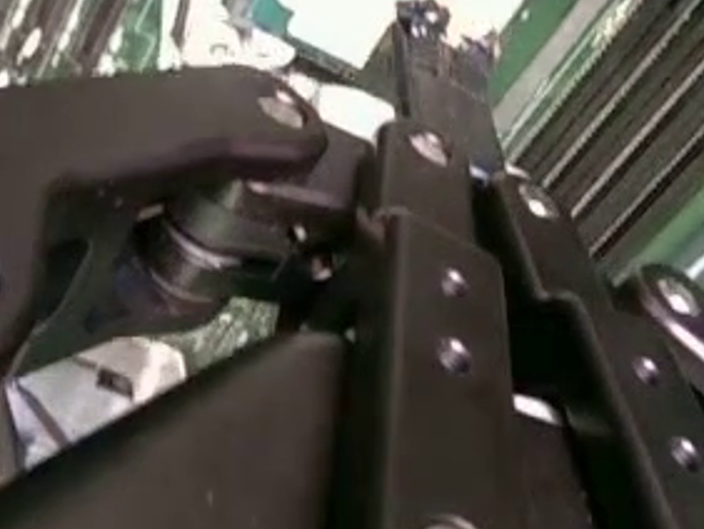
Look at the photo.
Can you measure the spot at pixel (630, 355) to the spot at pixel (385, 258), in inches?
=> 1.1 in
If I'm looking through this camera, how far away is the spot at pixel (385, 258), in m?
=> 0.096 m
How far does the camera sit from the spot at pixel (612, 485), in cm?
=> 8.9 cm
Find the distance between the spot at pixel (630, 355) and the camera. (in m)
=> 0.102 m
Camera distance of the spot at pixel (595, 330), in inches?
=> 4.1 in
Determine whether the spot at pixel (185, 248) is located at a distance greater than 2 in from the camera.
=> yes
